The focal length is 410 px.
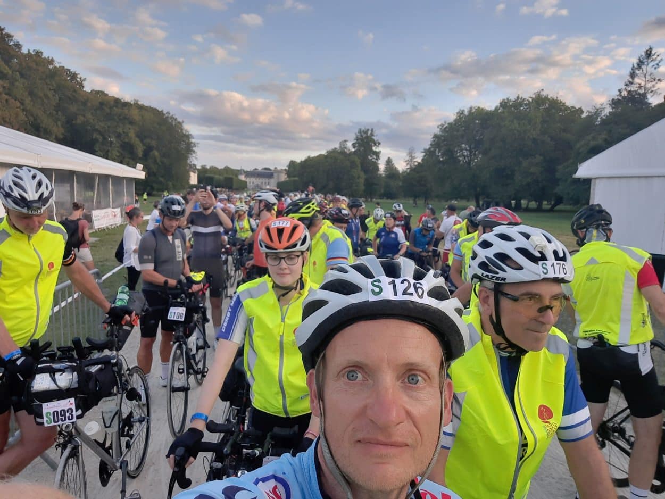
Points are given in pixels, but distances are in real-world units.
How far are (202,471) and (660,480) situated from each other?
4.31 m

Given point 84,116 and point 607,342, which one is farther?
point 84,116

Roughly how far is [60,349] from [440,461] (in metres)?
2.59

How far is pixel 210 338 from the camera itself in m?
7.47

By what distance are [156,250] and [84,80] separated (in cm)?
7274

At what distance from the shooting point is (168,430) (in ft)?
15.3

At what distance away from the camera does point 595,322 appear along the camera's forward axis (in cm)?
367

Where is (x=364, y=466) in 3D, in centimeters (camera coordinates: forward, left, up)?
(105, -8, -56)

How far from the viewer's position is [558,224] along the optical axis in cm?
3884

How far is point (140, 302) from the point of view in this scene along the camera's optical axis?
4066 millimetres

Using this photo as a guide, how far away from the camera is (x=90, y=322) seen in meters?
6.46

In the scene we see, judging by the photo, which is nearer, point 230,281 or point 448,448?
point 448,448

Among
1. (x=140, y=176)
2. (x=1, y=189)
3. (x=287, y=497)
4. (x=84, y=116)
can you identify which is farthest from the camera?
(x=84, y=116)

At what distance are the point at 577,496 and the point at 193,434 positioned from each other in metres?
3.58

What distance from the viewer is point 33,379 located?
97.2 inches

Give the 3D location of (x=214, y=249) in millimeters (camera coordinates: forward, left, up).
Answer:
(7227, 2092, 5)

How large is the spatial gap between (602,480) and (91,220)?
90.9ft

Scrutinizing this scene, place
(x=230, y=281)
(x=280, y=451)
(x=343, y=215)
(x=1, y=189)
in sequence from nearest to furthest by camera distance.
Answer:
1. (x=280, y=451)
2. (x=1, y=189)
3. (x=343, y=215)
4. (x=230, y=281)

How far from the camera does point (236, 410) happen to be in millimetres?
3279

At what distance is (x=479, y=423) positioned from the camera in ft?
5.96

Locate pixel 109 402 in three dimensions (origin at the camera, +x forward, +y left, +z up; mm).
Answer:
(4648, 2542, -1747)

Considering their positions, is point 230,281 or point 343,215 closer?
point 343,215

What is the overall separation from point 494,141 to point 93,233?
61.4 metres
